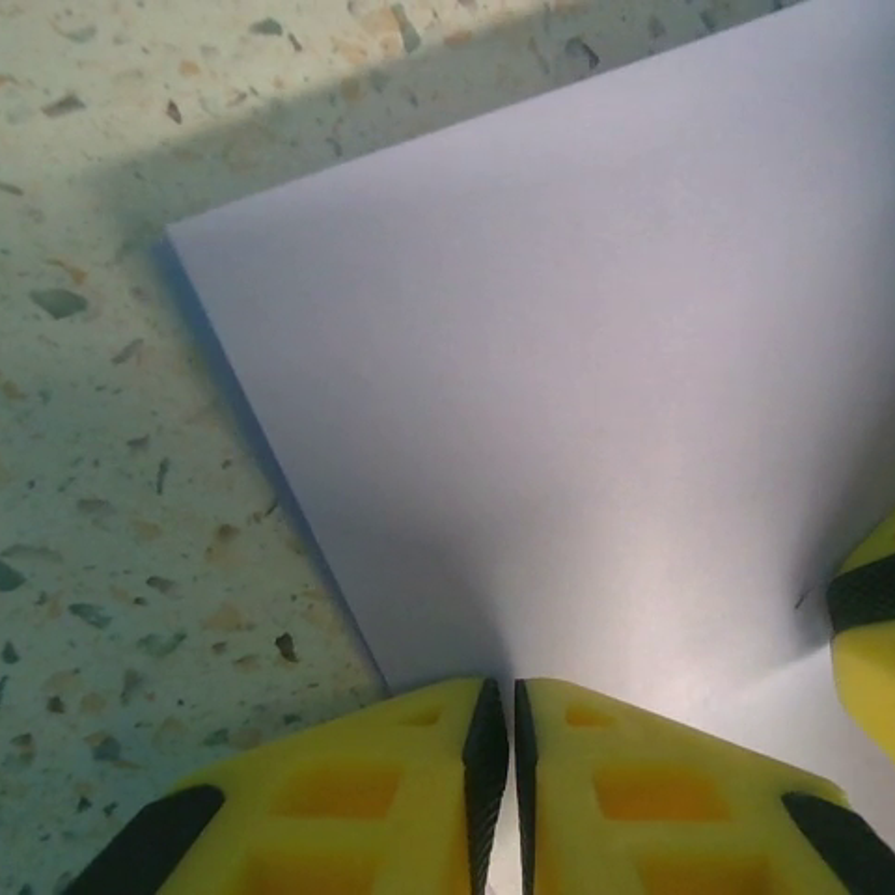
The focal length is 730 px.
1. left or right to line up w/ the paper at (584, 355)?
right
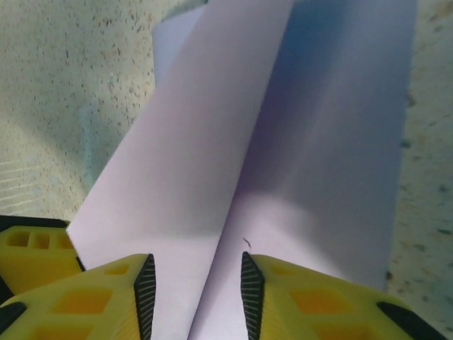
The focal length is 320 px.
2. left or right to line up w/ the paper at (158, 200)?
left
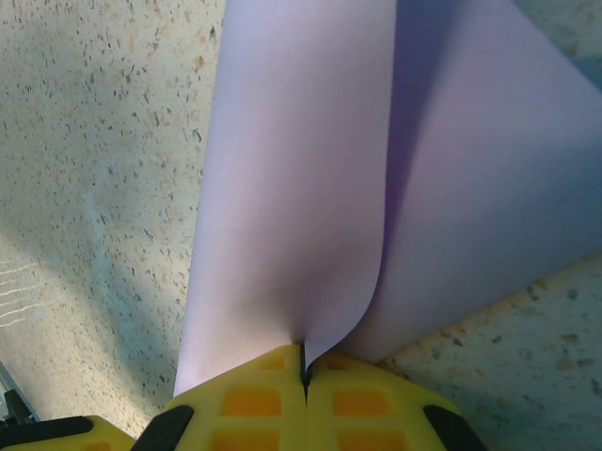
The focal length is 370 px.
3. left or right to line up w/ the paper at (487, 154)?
right
